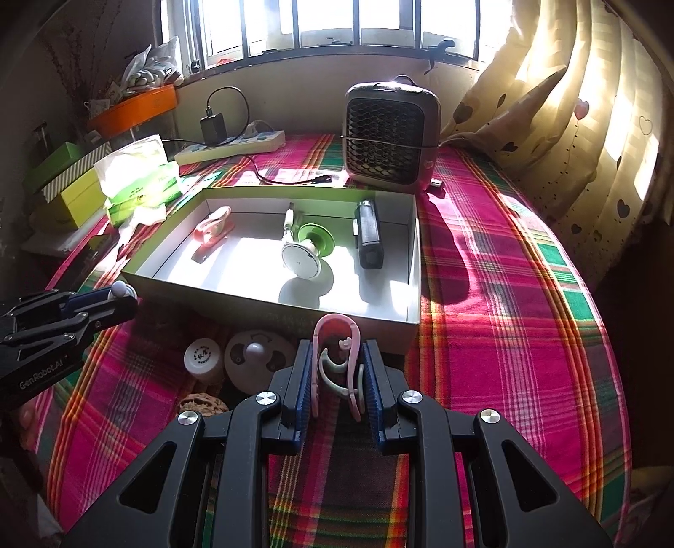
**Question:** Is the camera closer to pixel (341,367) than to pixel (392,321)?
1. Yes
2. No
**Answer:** 1. Yes

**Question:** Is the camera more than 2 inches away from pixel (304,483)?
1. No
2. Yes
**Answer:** 2. Yes

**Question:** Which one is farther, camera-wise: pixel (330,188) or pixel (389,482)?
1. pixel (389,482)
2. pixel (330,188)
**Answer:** 2. pixel (330,188)

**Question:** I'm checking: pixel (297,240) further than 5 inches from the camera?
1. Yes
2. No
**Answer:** 1. Yes

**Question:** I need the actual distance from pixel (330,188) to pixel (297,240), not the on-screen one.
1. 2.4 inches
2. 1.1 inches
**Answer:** 1. 2.4 inches

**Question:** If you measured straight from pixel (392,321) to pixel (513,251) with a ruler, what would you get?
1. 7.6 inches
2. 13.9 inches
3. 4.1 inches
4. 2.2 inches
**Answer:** 1. 7.6 inches

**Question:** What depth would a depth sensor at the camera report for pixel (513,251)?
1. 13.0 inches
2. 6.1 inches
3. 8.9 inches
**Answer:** 3. 8.9 inches

